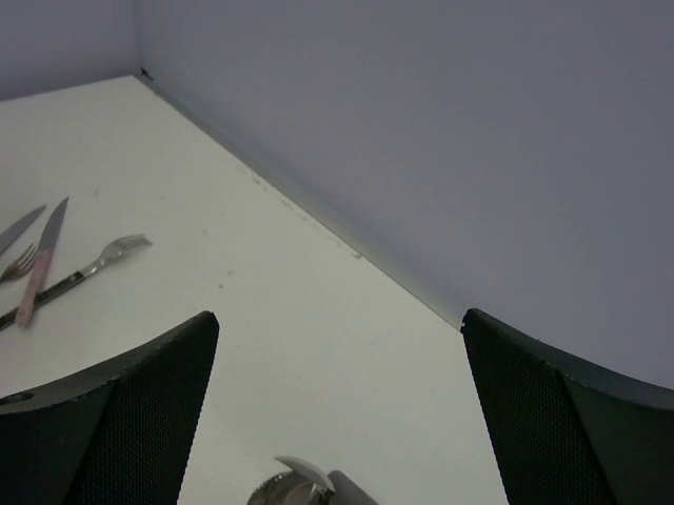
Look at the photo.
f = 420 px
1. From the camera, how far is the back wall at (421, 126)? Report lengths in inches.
Depth: 21.1 in.
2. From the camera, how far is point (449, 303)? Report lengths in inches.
Depth: 25.2 in.
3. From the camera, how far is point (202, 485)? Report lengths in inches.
Depth: 16.1 in.
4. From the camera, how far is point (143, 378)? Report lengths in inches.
Depth: 3.7 in.
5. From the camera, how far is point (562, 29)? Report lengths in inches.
Depth: 15.4 in.
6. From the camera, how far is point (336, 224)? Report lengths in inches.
Depth: 27.9 in.
